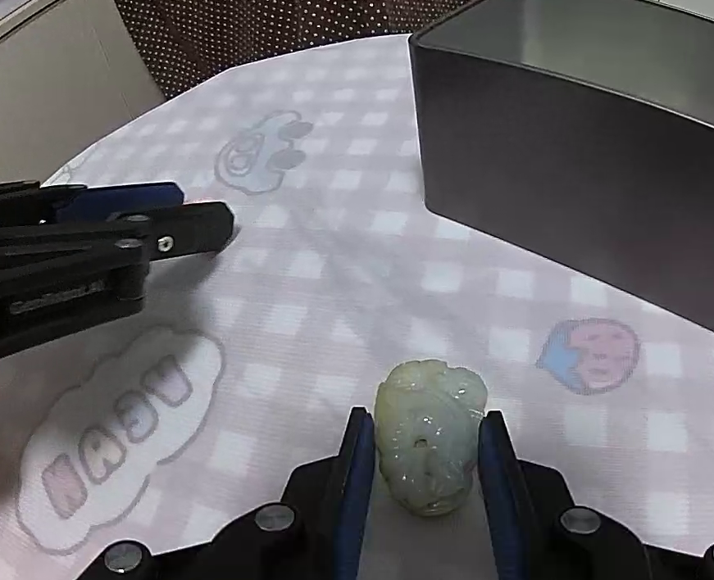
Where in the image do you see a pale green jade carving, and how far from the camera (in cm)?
(425, 446), 11.3 cm

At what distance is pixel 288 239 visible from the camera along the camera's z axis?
19.3 centimetres

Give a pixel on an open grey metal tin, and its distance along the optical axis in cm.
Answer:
(638,192), 12.1 cm

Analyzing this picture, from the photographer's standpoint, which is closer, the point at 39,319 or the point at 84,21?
the point at 39,319

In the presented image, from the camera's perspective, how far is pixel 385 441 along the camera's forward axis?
12.0 centimetres

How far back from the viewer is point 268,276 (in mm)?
183

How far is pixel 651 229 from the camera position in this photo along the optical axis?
12.6cm

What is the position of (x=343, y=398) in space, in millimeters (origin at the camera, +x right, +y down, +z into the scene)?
(-4, 31, 145)

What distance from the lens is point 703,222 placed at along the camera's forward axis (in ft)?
0.367

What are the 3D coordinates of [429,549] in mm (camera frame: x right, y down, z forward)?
(16, 64, 113)

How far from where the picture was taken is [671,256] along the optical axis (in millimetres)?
127

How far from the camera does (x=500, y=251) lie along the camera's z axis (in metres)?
0.170

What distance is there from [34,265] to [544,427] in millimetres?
135

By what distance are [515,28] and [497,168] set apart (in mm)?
82

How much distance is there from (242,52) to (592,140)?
70.5 cm

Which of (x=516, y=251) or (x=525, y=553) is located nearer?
(x=525, y=553)

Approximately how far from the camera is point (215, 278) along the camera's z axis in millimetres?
187

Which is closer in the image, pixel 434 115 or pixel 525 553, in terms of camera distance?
pixel 525 553

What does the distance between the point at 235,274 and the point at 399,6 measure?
547 mm
